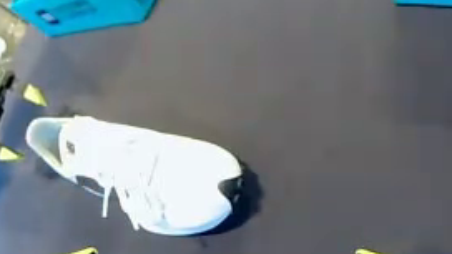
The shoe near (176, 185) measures 8.7 cm across.
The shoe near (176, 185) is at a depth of 31.8 cm.
